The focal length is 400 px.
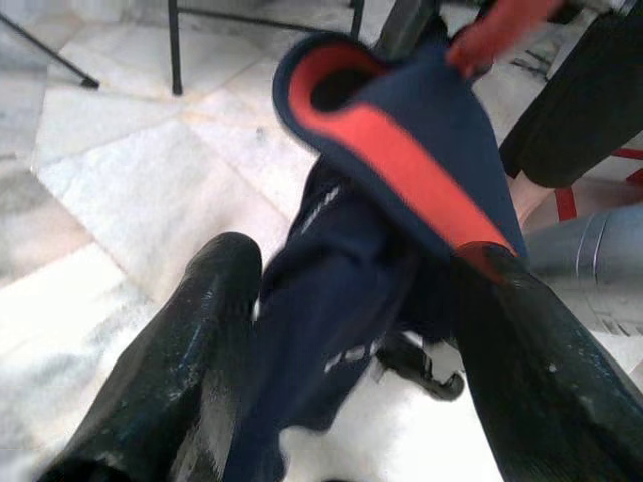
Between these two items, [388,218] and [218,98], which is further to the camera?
[218,98]

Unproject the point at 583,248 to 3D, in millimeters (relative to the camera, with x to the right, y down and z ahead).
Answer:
(198, 5, 303)

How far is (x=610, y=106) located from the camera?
20.30 inches

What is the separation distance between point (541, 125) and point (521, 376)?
2.238ft

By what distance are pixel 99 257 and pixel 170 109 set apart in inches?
14.69

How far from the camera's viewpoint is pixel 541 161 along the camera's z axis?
62.3 cm

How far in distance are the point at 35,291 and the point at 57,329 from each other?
8.6cm

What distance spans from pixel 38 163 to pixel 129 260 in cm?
29.7

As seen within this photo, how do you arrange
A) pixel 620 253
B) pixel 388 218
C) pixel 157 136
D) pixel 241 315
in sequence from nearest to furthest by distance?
pixel 241 315 → pixel 388 218 → pixel 620 253 → pixel 157 136

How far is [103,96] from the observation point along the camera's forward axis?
0.910 m

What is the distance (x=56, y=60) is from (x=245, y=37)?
433mm

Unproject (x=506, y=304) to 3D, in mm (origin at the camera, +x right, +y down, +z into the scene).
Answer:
(33, 11, 70)

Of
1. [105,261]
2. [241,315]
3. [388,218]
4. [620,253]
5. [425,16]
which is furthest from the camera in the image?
[105,261]

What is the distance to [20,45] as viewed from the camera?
938 mm

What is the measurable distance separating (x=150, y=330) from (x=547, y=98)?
28.49 inches

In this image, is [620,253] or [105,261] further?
[105,261]

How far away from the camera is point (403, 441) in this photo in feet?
2.232

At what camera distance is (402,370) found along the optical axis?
71.4cm

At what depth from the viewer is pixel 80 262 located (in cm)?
75.4

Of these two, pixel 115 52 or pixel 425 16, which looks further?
pixel 115 52

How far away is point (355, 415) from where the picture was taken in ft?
2.273

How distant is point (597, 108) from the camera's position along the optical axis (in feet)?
1.751

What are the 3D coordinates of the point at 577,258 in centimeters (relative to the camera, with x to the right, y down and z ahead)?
(19.6, 1.3, 30.6)
